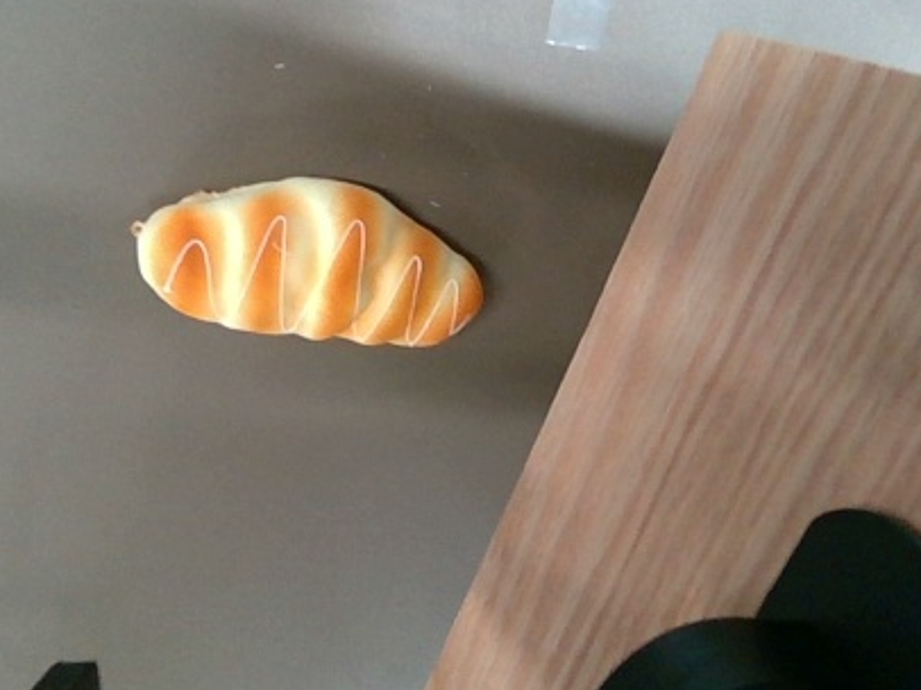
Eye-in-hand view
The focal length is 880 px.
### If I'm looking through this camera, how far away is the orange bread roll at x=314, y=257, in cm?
It's about 31.5 cm away.

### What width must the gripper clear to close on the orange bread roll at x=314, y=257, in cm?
Roughly 5.9 cm.

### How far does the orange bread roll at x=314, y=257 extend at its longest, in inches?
I'd guess 5.1 in.

